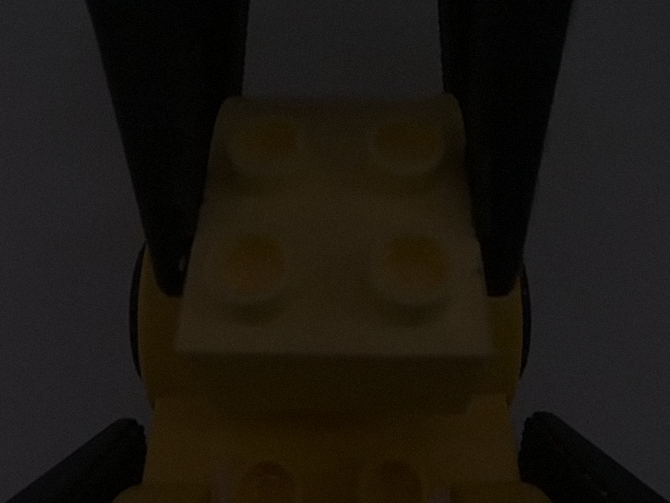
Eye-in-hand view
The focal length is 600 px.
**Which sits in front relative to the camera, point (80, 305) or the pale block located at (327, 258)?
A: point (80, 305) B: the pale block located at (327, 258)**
B

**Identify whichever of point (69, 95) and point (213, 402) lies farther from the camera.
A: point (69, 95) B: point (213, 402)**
A

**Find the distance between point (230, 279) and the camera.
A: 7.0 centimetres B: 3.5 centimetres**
A

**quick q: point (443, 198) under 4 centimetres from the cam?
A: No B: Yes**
A

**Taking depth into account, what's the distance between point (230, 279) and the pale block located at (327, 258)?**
1.2 centimetres

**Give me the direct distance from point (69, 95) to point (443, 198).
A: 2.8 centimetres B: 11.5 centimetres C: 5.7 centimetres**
B

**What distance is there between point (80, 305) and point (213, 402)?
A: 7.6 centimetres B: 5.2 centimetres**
B

